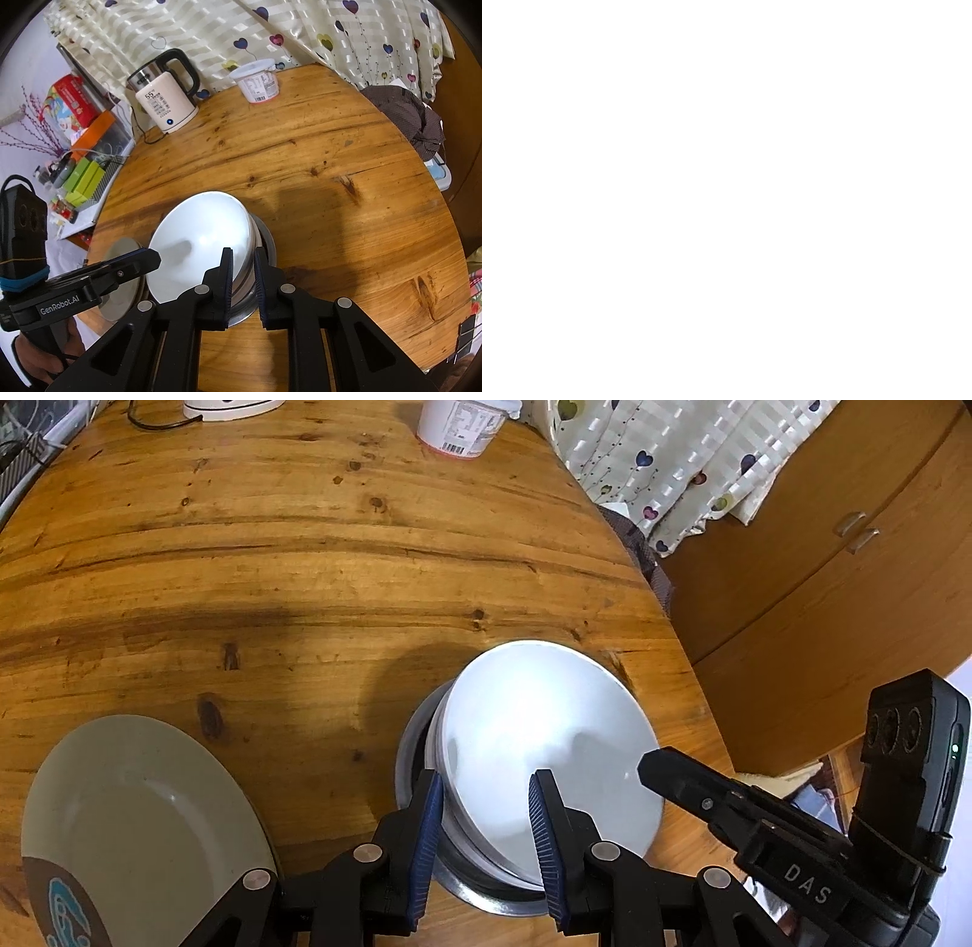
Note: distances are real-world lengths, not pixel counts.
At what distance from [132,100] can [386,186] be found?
2.588ft

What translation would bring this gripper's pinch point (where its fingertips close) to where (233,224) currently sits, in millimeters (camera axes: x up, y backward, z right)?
(19, -37, -8)

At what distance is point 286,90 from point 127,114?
73.1cm

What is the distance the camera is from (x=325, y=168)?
22.5cm

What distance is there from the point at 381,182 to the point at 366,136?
0.09 meters

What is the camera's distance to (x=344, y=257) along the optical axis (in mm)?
158

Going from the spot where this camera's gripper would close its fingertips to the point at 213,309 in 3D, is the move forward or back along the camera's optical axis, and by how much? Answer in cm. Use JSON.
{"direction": "back", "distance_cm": 6.0}

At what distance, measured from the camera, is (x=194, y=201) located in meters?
0.18

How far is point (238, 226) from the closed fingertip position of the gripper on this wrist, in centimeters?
3.7

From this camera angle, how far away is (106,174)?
579 millimetres

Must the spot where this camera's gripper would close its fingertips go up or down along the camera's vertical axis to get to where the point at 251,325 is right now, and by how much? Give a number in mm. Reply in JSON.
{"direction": "down", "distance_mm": 86}

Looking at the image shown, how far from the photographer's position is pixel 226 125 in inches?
15.57

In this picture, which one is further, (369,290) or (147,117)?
(147,117)

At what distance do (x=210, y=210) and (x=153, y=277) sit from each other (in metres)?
0.09

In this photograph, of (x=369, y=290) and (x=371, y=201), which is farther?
(x=371, y=201)

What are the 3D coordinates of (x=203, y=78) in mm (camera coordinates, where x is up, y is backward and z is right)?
(428, -516, -126)

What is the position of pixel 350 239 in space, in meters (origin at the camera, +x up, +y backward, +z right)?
(-0.036, -0.165, 0.114)

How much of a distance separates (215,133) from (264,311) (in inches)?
15.42

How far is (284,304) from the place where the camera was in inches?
2.82

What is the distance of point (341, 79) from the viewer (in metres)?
0.34

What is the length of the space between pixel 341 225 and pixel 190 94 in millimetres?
545

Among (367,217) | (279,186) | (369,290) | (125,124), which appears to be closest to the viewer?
(369,290)

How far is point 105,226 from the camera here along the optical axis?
40.9 cm

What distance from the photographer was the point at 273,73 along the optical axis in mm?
341

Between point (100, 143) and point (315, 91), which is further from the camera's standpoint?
point (100, 143)

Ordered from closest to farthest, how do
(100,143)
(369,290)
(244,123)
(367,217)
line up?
1. (369,290)
2. (367,217)
3. (244,123)
4. (100,143)

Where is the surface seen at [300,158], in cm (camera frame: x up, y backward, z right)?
(6.5, -25.1, 8.6)
